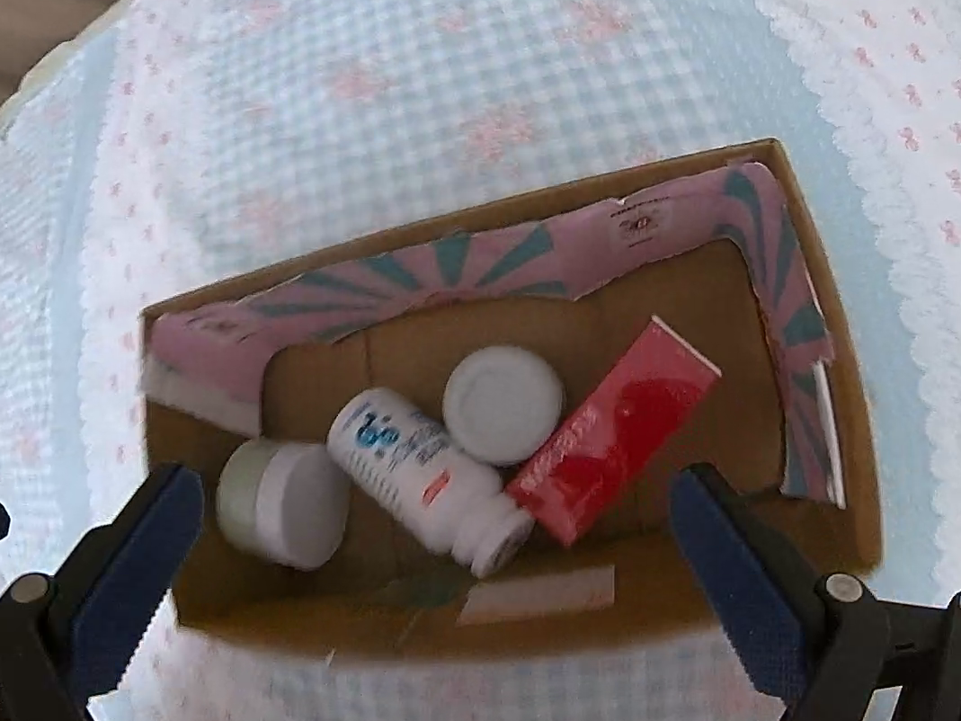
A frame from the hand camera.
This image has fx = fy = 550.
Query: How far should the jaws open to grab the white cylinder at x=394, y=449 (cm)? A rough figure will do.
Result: ~4 cm.
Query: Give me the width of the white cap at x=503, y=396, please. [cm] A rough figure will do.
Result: ~6 cm.
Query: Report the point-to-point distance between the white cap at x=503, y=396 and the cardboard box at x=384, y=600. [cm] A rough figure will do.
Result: ~12 cm.
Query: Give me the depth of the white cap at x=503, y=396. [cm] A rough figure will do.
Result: ~24 cm.
